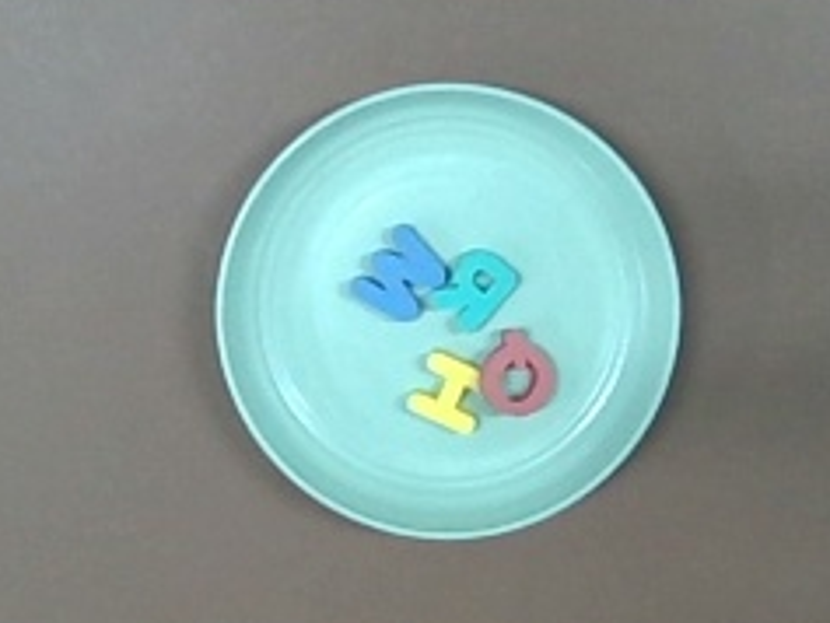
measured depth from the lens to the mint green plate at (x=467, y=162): 60 cm
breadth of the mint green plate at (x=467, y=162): 20 cm
